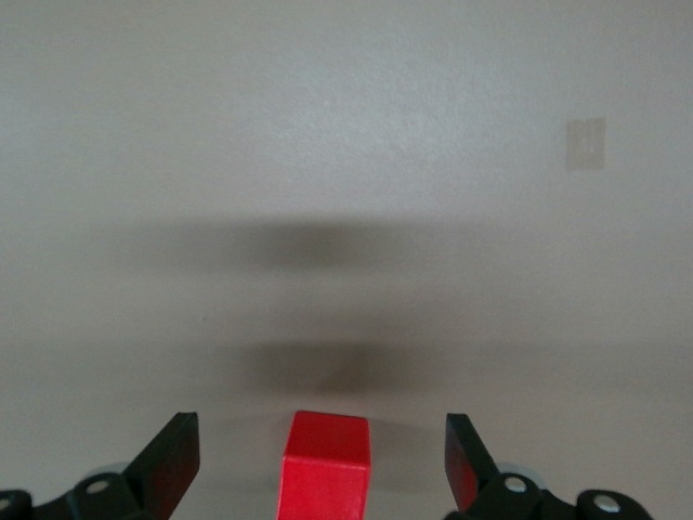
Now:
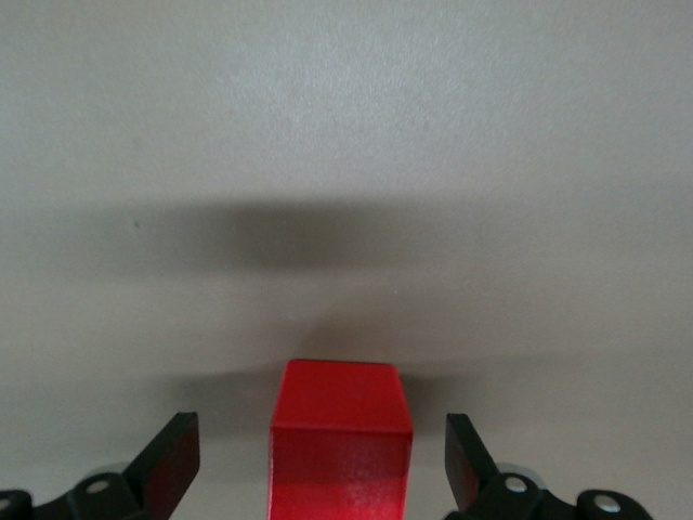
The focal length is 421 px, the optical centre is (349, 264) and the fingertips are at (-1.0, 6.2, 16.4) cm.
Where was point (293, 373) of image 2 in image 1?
[299, 420]
